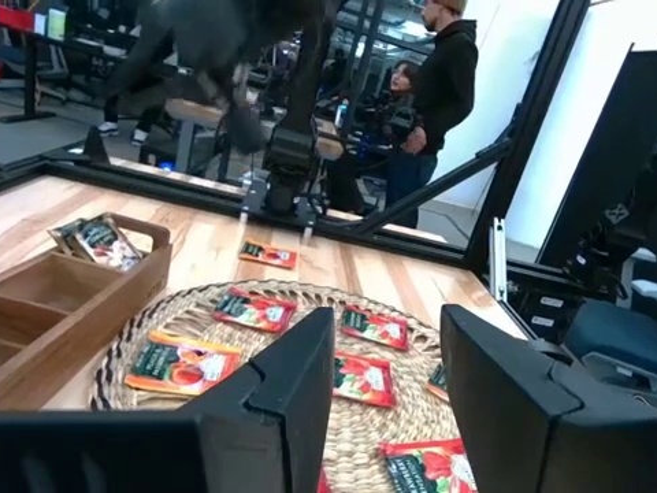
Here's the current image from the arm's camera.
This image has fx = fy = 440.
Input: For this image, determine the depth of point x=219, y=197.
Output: 0.777 m
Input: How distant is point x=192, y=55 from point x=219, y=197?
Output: 0.473 m
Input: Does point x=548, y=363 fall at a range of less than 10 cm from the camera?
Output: Yes
